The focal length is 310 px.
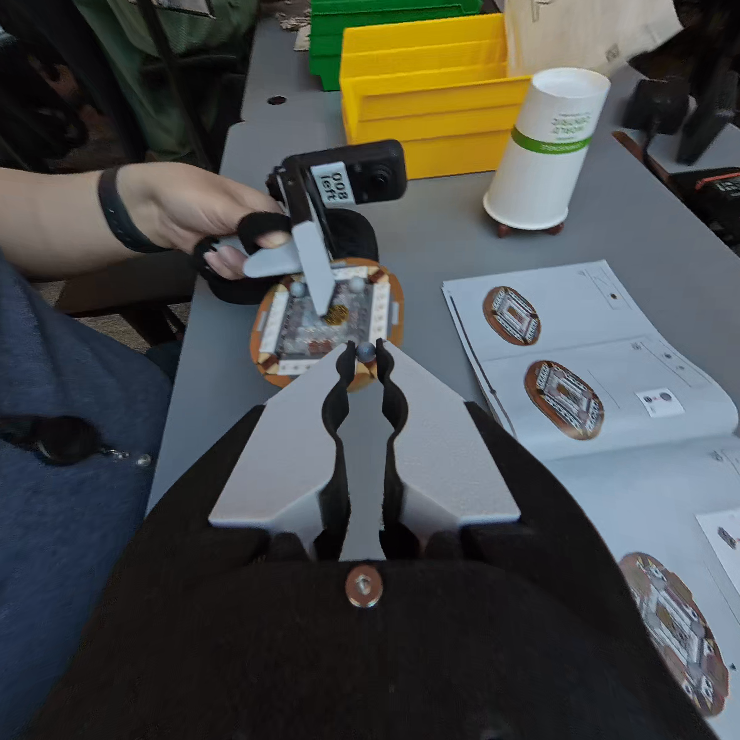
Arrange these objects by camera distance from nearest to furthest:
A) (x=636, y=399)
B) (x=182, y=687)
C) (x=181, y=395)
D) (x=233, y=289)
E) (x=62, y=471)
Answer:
1. (x=182, y=687)
2. (x=62, y=471)
3. (x=636, y=399)
4. (x=181, y=395)
5. (x=233, y=289)

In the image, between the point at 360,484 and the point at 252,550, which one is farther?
the point at 360,484

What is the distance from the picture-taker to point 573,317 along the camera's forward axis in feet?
0.97

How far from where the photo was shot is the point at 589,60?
13.11 inches

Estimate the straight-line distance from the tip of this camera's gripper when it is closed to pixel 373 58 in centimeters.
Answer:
53.2

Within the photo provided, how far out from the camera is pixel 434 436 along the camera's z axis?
0.08 m

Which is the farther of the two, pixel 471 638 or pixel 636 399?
pixel 636 399

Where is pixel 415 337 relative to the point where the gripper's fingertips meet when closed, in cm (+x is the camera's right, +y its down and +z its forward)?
(4.5, -1.8, 14.2)

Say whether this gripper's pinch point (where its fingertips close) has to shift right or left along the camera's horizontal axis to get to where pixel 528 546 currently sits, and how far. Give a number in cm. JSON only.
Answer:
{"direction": "right", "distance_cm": 3.2}

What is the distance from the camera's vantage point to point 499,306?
1.008 ft

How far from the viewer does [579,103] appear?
9.96 inches

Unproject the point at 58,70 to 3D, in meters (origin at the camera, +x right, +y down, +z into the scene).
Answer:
(-1.892, -1.820, 1.885)

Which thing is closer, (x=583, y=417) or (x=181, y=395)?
(x=583, y=417)

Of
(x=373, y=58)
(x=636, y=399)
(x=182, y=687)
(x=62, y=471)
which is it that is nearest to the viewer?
(x=182, y=687)

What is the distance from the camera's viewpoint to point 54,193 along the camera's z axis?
0.26 meters

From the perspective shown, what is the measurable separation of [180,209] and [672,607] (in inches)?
16.51

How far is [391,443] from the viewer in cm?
8.2

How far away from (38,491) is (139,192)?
0.711 ft

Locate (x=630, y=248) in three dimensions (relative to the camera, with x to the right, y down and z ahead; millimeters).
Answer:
(286, -134, 340)

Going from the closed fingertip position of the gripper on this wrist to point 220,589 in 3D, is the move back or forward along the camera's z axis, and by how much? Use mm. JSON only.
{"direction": "back", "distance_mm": 103}

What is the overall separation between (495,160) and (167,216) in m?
0.40

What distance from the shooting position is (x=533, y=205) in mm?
320

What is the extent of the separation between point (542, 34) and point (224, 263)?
1.533ft

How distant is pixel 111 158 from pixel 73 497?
2.48m

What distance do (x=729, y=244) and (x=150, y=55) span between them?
1218 mm

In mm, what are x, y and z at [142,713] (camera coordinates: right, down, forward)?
(-28, 43, 38)

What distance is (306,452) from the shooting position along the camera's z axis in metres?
0.08
